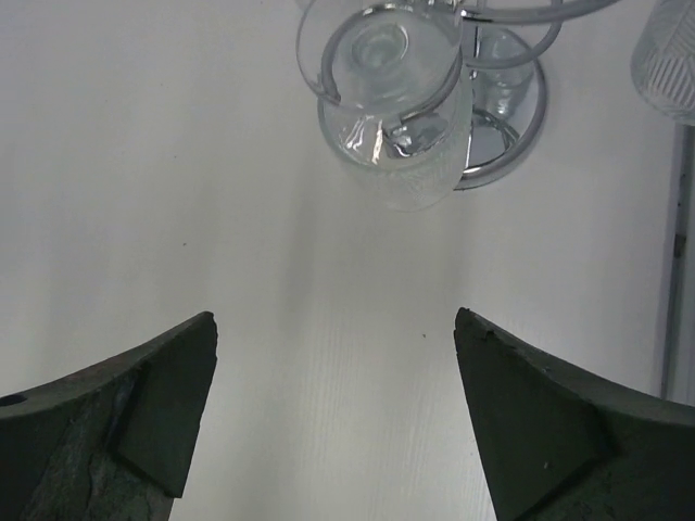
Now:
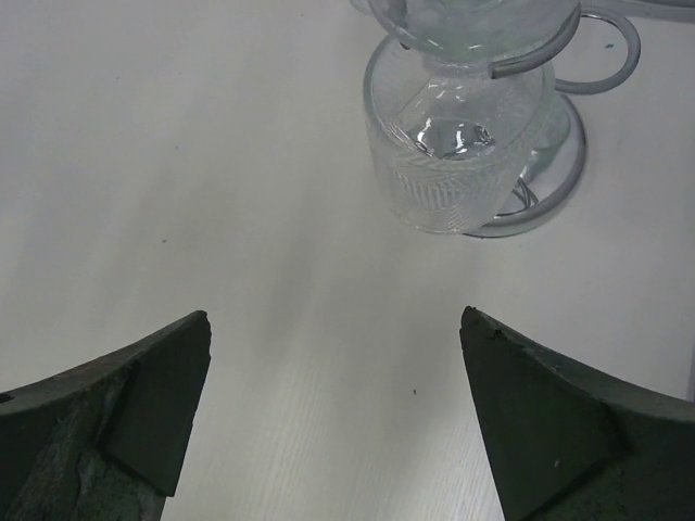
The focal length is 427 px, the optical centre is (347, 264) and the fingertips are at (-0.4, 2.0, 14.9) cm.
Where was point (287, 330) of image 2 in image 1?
[300, 302]
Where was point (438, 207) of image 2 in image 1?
[407, 195]
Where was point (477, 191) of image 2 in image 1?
[435, 174]
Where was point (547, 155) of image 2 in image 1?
[519, 92]
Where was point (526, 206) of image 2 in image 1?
[504, 148]
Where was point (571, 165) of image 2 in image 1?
[535, 108]
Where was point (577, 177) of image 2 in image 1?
[541, 118]
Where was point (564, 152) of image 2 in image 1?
[530, 92]
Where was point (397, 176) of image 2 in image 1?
[365, 181]
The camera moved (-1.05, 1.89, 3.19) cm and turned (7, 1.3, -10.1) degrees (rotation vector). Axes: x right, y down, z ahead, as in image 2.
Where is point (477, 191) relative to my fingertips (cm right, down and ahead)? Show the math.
In image 1: (435, 174)
Lens distortion: small
Corrected for the turn = (435, 174) rotated by (-7, -1.3, 10.1) degrees = (433, 243)
Parallax in y = 243 - 191 = 52 px
Pixels from centre = 243 - 264 = -21 px
Depth = (focal length * move down - pixels from centre * move ahead) / parallax = (427 * 1.89 - (-21) * 3.19) / 52 = (807.03 - (-66.99)) / 52 = 874.02 / 52 = 16.8 cm
Right of the camera = (x - centre x) * depth / focal length = (477 - 347) * 16.8 / 427 = 5.1 cm
Down from the camera = (y - centre y) * depth / focal length = (191 - 264) * 16.8 / 427 = -2.9 cm
Offset = (right, down, depth) - fingertips = (5.1, -2.9, 16.8) - (-0.4, 2.0, 14.9) = (5.5, -4.9, 1.9) cm
Between the fingers? no
